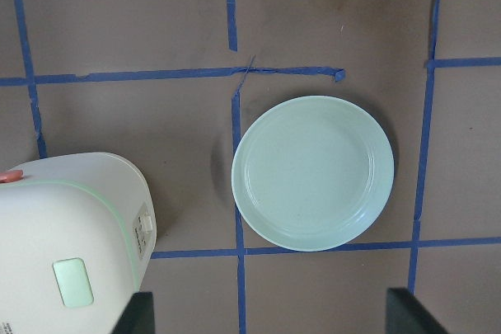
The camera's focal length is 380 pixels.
1. tcp to the light green button along the approach axis, how far
Round it. Use a full sentence.
Along where the gripper points, the separation between its tips and the light green button is 16 cm.
2. So is the light green button left of the fingers, or right of them? Use a full sentence.
The side of the gripper that the light green button is on is the left.
